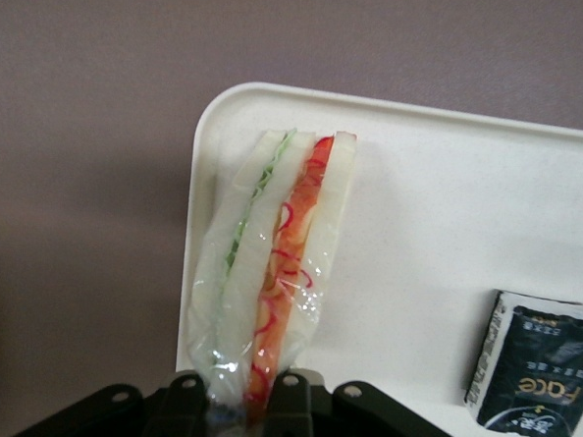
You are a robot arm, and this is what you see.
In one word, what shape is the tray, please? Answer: Rectangular
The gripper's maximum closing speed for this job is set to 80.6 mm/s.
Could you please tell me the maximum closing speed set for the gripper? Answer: 80.6 mm/s
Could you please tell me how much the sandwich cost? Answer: I'm sorry, but the photo doesn't show what the sandwich cost.
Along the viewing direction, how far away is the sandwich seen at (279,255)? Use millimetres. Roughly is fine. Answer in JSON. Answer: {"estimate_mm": 131}
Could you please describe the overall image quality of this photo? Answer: Slightly soft and grainy
